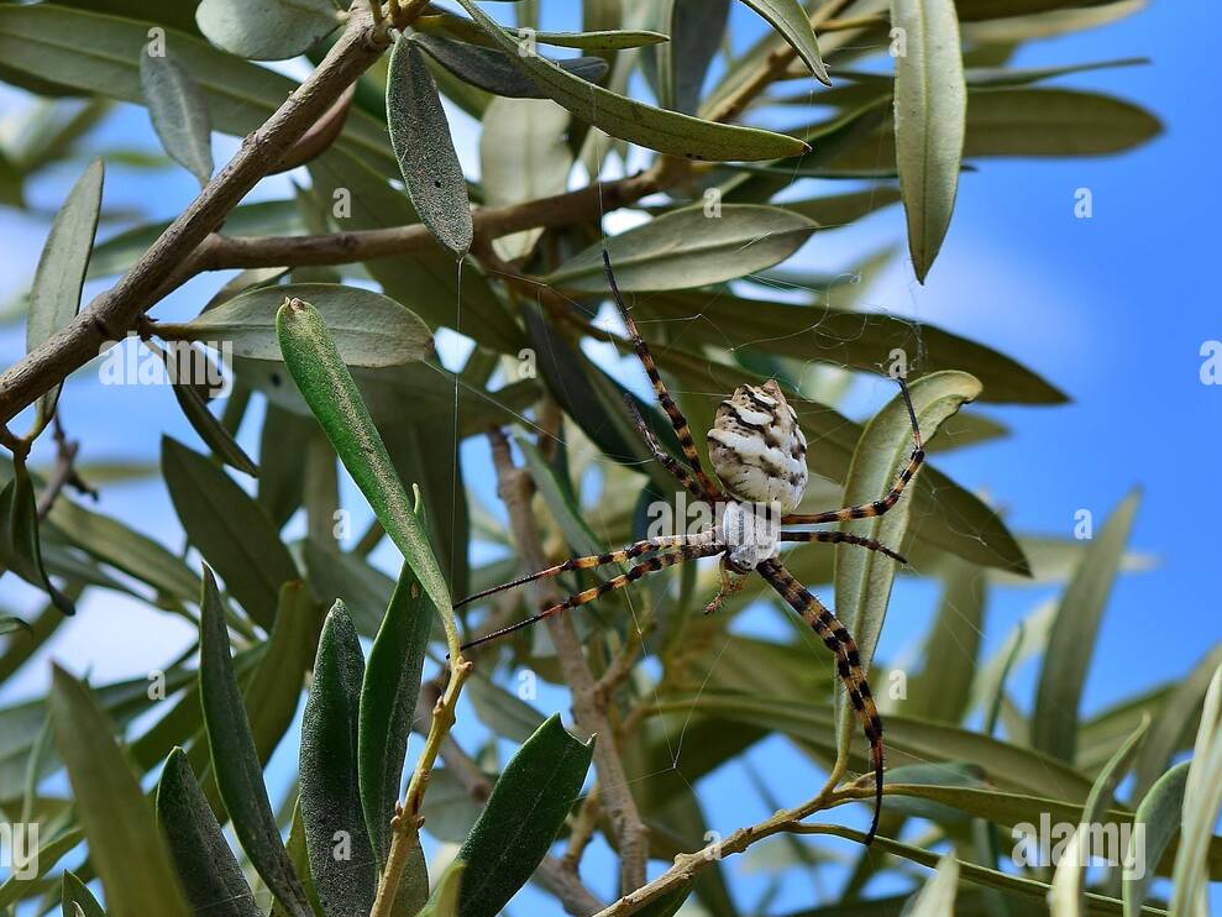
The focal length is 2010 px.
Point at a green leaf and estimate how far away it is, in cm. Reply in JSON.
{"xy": [1092, 905], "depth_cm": 23.5}
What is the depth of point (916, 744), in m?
0.301
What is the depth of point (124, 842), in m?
0.184
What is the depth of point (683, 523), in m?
0.323
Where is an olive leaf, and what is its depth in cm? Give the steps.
Location: (426, 151)
Endpoints: (404, 36), (450, 251)
Span in the image = √((450 − 404)² + (251 − 36)²) = 220 px
True span ≈ 2.5 cm
Depth = focal length × true span / span in the image = 2010 × 2.5 / 220 = 22.8 cm
